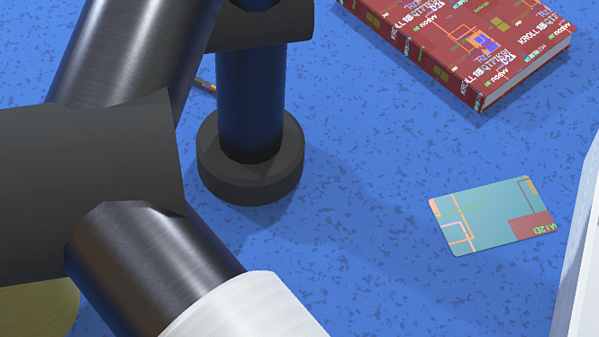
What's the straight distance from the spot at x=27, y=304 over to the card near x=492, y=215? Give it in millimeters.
~356 millimeters
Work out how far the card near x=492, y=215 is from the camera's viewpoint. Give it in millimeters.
~774 millimeters
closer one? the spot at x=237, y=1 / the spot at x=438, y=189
the spot at x=237, y=1
